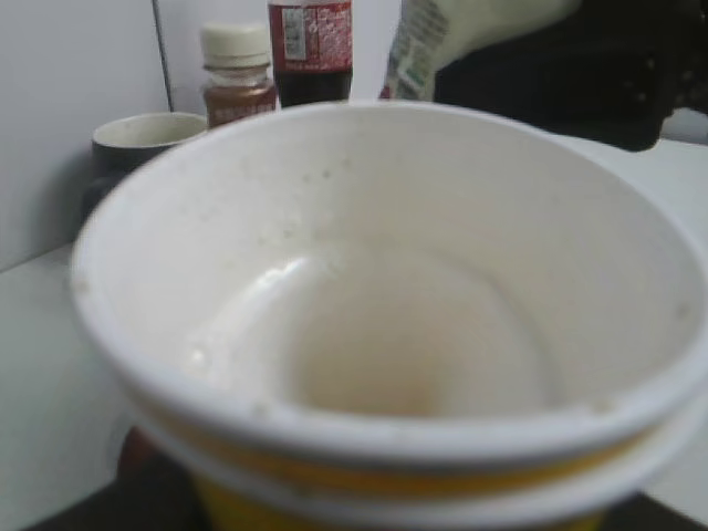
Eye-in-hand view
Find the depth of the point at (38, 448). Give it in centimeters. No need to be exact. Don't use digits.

twenty-four centimetres

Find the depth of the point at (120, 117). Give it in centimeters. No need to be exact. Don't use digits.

forty-one centimetres

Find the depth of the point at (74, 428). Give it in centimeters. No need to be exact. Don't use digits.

twenty-five centimetres

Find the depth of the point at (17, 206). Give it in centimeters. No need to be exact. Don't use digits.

thirty-seven centimetres

